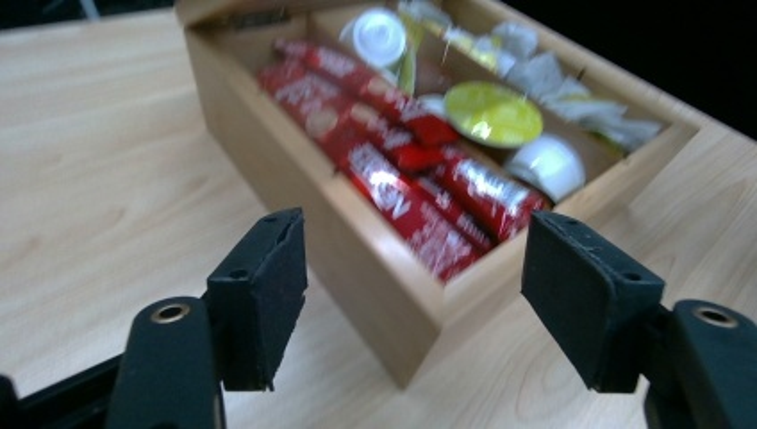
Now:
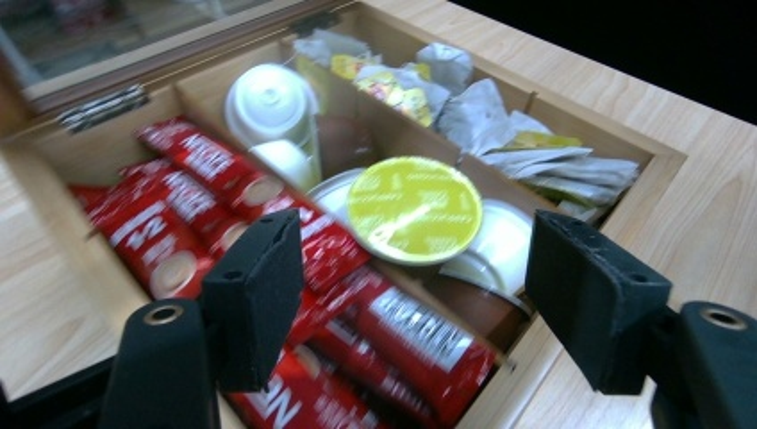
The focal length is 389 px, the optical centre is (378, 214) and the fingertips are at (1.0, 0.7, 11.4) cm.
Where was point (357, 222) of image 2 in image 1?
[453, 113]
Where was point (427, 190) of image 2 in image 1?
[503, 105]
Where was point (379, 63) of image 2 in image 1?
[459, 31]
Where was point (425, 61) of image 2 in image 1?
[499, 36]
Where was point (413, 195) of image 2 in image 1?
[493, 106]
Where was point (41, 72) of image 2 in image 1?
out of view
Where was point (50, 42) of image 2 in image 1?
out of view
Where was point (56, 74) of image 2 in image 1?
out of view
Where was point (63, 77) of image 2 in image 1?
out of view
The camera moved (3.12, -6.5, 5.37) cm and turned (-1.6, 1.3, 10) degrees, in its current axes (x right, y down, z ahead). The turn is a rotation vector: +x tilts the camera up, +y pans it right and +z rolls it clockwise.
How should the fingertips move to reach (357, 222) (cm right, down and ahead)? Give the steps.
Same point in image 1: (453, 113)
Lens distortion: small
Without the rotation = (453, 113) rotated by (1.6, -1.3, -10) degrees = (425, 91)
Disparity in y = 91 - 222 = -131 px
Pixels from centre = 91 - 214 = -123 px
Depth = (focal length * move down - pixels from centre * move ahead) / disparity = (389 * (-6.5) - (-123) * 5.37) / (-131) = (-2528.5 - (-660.51)) / (-131) = -1867.99 / (-131) = 14.3 cm
Right of the camera = (x - centre x) * depth / focal length = (357 - 378) * 14.3 / 389 = -0.8 cm
Down from the camera = (y - centre y) * depth / focal length = (222 - 214) * 14.3 / 389 = 0.3 cm
From the fingertips = (right, down, depth) - fingertips = (-0.8, 0.3, 14.3) - (1.0, 0.7, 11.4) = (-1.8, -0.4, 2.9) cm
Between the fingers? no
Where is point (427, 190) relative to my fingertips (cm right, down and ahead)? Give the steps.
Same point in image 1: (503, 105)
Lens distortion: small
Without the rotation = (503, 105) rotated by (1.6, -1.3, -10) degrees = (473, 75)
Disparity in y = 75 - 190 = -115 px
Pixels from centre = 75 - 214 = -139 px
Depth = (focal length * move down - pixels from centre * move ahead) / disparity = (389 * (-6.5) - (-139) * 5.37) / (-115) = (-2528.5 - (-746.43)) / (-115) = -1782.07 / (-115) = 15.5 cm
Right of the camera = (x - centre x) * depth / focal length = (427 - 378) * 15.5 / 389 = 2.0 cm
Down from the camera = (y - centre y) * depth / focal length = (190 - 214) * 15.5 / 389 = -1.0 cm
From the fingertips = (right, down, depth) - fingertips = (2.0, -1.0, 15.5) - (1.0, 0.7, 11.4) = (1.0, -1.7, 4.1) cm
Between the fingers? no
